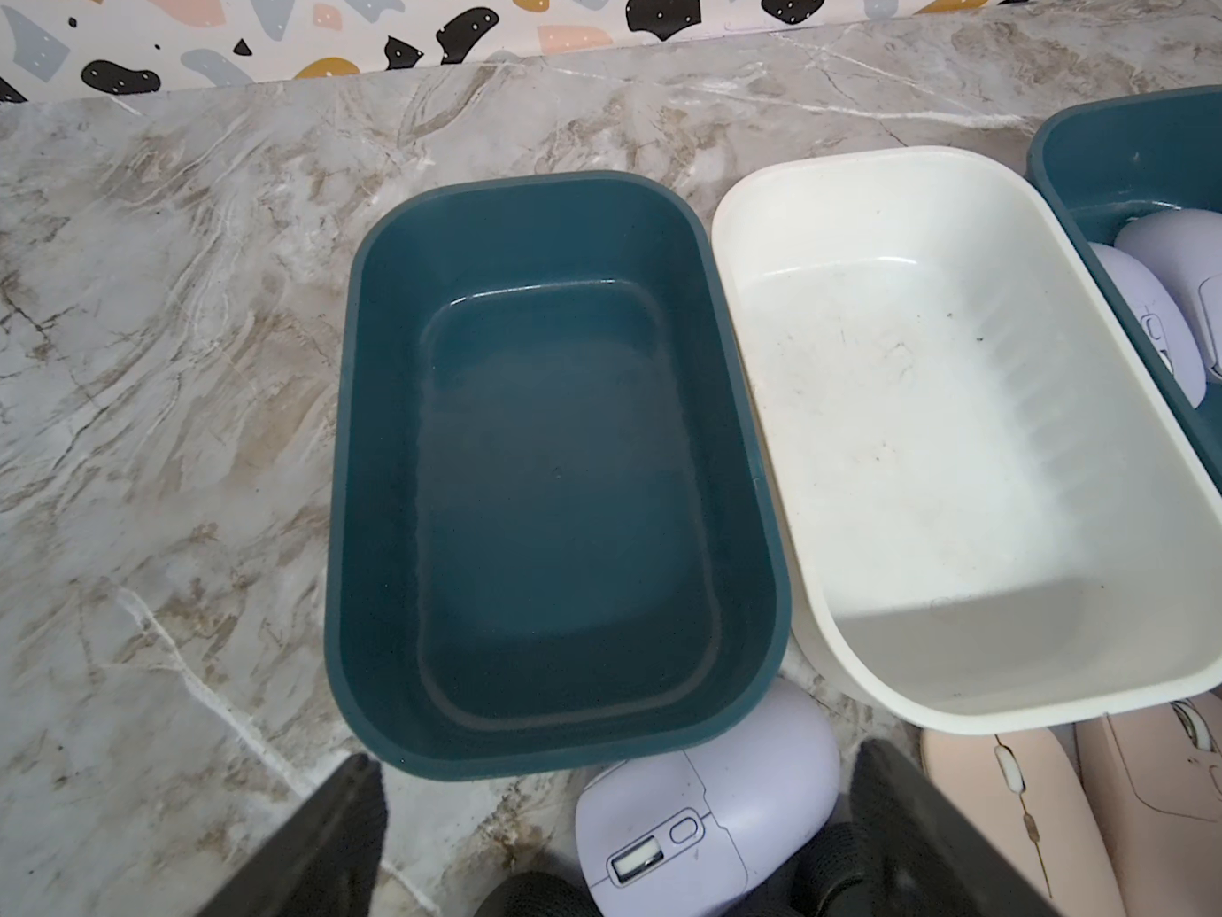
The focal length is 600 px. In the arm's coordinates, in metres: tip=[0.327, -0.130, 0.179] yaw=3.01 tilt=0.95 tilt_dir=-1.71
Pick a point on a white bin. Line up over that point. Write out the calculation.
White bin: pixel (947, 439)
Spot straight below the gripper: (606, 776)
Gap right in the image ≈ 0.173 m
Gap up in the image ≈ 0.140 m
Image right, in the arm's axes = (cos(yaw), sin(yaw)) = (cos(3.01), sin(3.01)) = (-0.991, 0.131)
Image up, in the arm's axes = (-sin(yaw), cos(yaw)) = (-0.131, -0.991)
Move = gap right * image right + gap up * image up = 0.173 * (-0.991, 0.131) + 0.140 * (-0.131, -0.991) = (-0.190, -0.116) m
Goal = tip + move = (0.327, -0.130) + (-0.190, -0.116) = (0.137, -0.246) m
Length of the move = sqrt((-0.190)^2 + (-0.116)^2) = 0.223 m
Lined up already (within 0.02 m)? 0.223 >= 0.02, so no
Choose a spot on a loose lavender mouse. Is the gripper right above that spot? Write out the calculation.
Loose lavender mouse: pixel (694, 816)
Spot straight below the gripper: (606, 776)
Gap right in the image ≈ 0.031 m
Gap up in the image ≈ -0.011 m
Image right, in the arm's axes = (cos(yaw), sin(yaw)) = (cos(3.01), sin(3.01)) = (-0.991, 0.131)
Image up, in the arm's axes = (-sin(yaw), cos(yaw)) = (-0.131, -0.991)
Move = gap right * image right + gap up * image up = 0.031 * (-0.991, 0.131) + (-0.011) * (-0.131, -0.991) = (-0.029, 0.015) m
Goal = tip + move = (0.327, -0.130) + (-0.029, 0.015) = (0.298, -0.115) m
Length of the move = sqrt((-0.029)^2 + 0.015^2) = 0.033 m
Lined up (within 0.02 m)? 0.033 >= 0.02, so no
